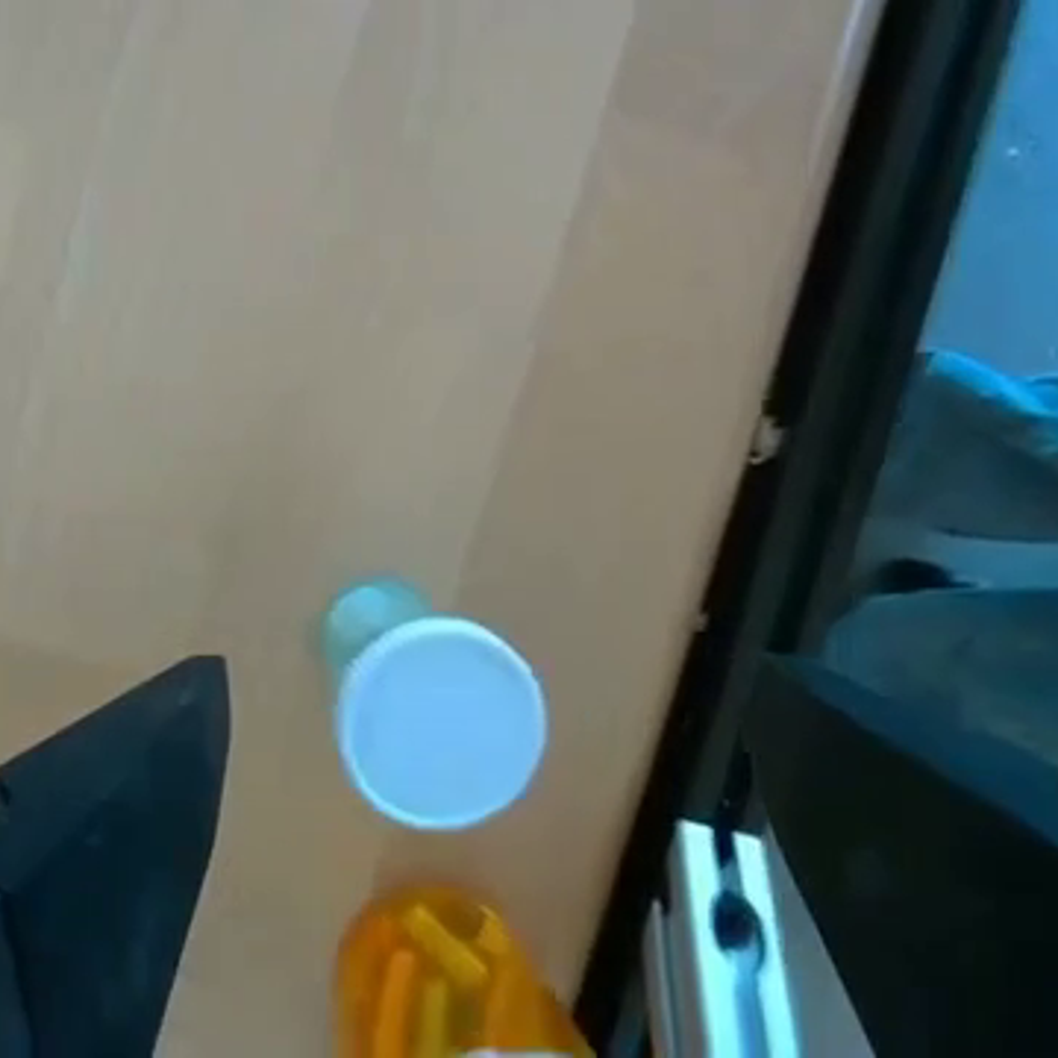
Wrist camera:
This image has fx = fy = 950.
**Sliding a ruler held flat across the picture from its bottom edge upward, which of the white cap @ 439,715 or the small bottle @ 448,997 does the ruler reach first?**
the small bottle

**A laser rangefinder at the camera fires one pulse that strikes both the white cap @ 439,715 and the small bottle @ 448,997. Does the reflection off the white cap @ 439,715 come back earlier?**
yes

